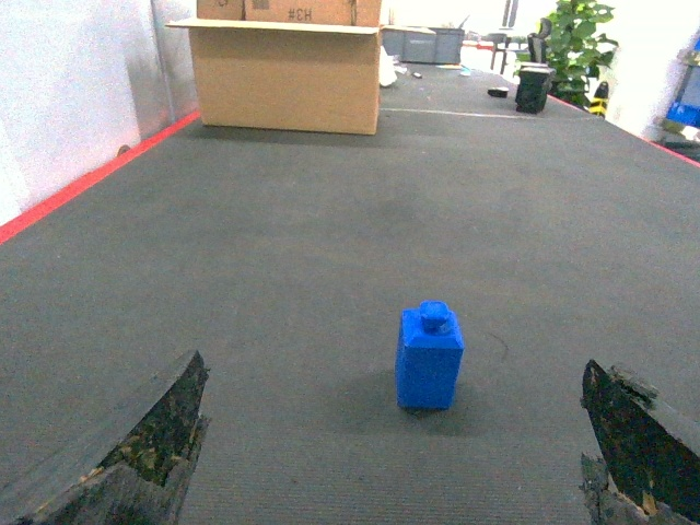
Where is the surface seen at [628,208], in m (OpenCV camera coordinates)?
(0.483, -0.116, 0.792)

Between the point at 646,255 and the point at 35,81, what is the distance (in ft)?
3.176

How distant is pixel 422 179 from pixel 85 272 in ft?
1.945

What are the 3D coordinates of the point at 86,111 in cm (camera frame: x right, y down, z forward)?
(-51.4, -30.5, 82.5)

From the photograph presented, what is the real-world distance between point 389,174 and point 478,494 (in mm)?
683

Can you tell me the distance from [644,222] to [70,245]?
2.890ft

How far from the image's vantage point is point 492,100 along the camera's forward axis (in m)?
1.737

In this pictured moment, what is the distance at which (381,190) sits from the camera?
2.649 ft

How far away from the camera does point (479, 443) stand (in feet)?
1.115

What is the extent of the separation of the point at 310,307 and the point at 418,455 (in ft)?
0.678

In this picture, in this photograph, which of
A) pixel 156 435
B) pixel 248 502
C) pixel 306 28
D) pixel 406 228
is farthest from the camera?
pixel 306 28

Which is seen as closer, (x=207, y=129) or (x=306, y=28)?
(x=306, y=28)

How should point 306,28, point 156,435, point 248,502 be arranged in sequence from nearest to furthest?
point 156,435 < point 248,502 < point 306,28

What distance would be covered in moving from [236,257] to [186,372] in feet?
1.646

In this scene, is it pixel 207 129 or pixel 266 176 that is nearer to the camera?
pixel 266 176

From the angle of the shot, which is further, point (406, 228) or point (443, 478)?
point (406, 228)

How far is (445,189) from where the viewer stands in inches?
32.61

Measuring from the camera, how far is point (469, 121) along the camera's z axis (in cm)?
135.9

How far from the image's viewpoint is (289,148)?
101.6 cm

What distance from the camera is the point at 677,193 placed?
879mm

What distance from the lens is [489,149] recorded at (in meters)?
1.093

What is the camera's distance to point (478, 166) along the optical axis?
37.89 inches

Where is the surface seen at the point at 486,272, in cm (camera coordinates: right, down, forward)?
(16.0, 0.0, 56.3)
